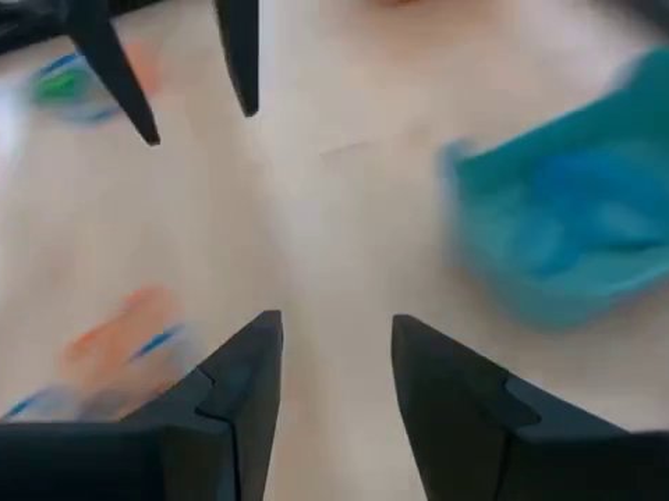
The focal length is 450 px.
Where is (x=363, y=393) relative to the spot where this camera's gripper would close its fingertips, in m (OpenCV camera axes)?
(0.012, 0.051, 0.113)

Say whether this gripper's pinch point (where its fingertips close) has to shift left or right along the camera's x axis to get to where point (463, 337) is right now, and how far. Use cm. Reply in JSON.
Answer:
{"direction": "right", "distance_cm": 6.2}

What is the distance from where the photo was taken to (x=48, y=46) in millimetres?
467

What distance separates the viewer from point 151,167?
1.098 ft

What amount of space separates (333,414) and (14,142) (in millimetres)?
372

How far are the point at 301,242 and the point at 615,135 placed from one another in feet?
0.640

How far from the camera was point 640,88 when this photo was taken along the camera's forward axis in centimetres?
25.9

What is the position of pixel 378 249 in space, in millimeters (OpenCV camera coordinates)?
(25, 0, 267)

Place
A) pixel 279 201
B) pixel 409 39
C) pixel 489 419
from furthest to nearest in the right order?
pixel 409 39 > pixel 279 201 > pixel 489 419

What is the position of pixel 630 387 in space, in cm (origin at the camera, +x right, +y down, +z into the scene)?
(13.2, 6.1, 21.0)

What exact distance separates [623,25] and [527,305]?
0.252 metres

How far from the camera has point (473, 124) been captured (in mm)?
310

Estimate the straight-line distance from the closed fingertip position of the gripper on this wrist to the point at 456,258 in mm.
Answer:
162

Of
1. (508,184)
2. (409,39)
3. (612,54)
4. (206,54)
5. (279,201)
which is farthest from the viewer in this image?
(206,54)

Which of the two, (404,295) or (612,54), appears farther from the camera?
(612,54)

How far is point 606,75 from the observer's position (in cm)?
31.7

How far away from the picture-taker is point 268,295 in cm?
26.0

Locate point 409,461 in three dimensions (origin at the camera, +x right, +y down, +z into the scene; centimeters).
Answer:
(3.3, 9.5, 20.4)

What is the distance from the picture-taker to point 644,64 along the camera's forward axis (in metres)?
0.251

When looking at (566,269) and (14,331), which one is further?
(14,331)

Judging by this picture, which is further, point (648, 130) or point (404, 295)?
point (648, 130)

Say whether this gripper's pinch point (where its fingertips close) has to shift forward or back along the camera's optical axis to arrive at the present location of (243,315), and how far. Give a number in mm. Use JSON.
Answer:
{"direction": "forward", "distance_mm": 146}

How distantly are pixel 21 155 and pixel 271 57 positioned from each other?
0.233 metres

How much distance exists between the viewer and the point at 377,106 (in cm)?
33.5

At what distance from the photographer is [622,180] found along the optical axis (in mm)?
263

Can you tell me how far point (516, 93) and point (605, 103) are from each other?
72 millimetres

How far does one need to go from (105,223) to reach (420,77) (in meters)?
0.256
